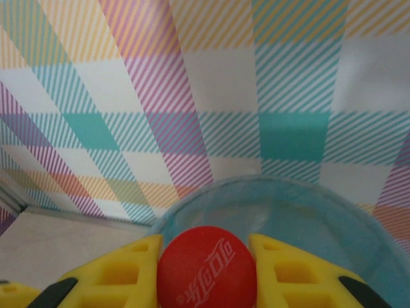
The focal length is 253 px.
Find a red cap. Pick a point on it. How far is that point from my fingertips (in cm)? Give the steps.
Where the fingertips would meet: pixel (206, 250), depth ~ 9.3 cm
Red cap: pixel (206, 270), depth ~ 7.1 cm
Ahead = object depth - fingertip depth = 7.1 - 9.3 = -2.2 cm
Right of the fingertips ~ 0.0 cm
Down from the fingertips ~ -0.3 cm
Distance = sqrt(ahead**2 + right**2 + down**2) = sqrt((-2.2)**2 + 0.0**2 + (-0.3)**2) = 2.2 cm
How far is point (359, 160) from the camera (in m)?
0.344
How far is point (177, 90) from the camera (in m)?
0.347
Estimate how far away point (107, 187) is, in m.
0.592
